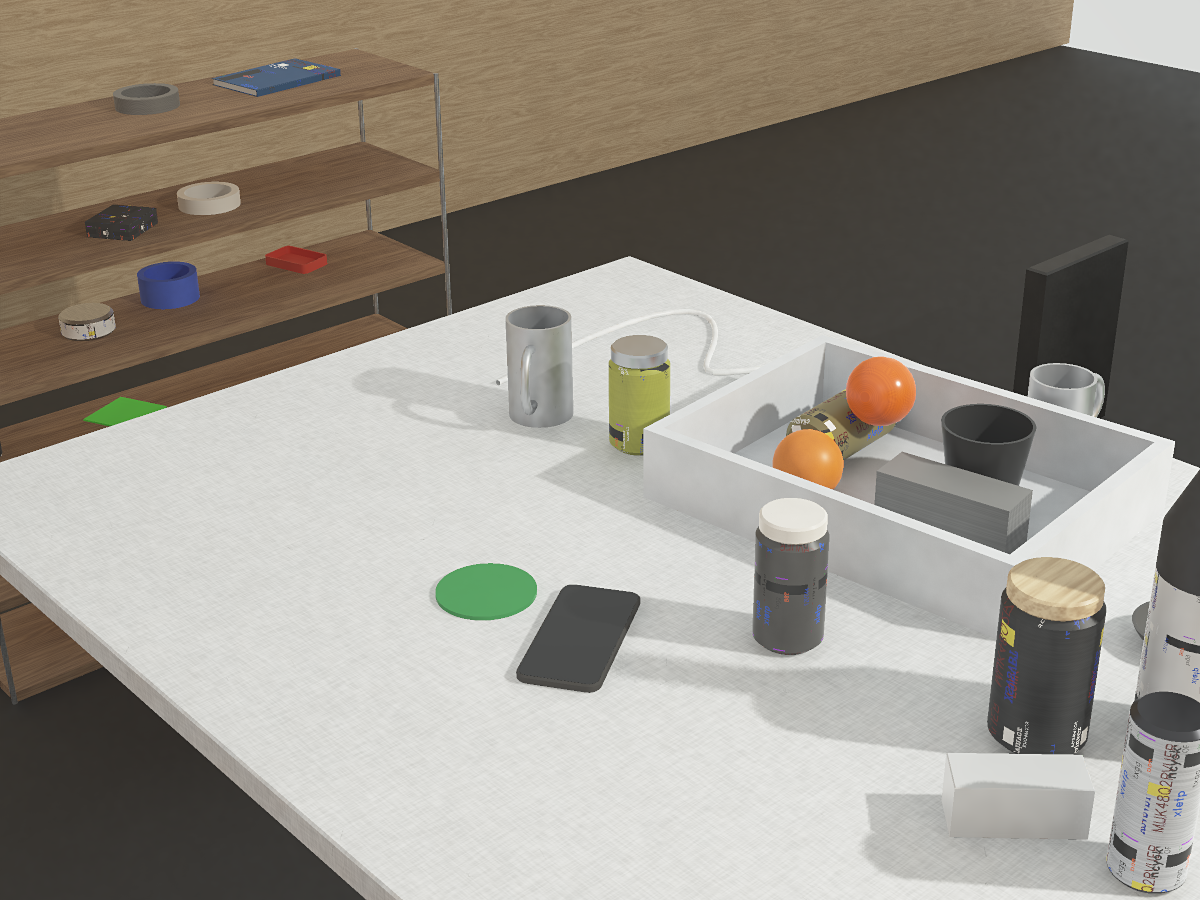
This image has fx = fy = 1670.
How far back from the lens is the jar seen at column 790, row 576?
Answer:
4.4 ft.
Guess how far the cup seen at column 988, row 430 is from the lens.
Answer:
5.3 ft.
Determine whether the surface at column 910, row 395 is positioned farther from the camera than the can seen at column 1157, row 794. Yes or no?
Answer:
Yes.
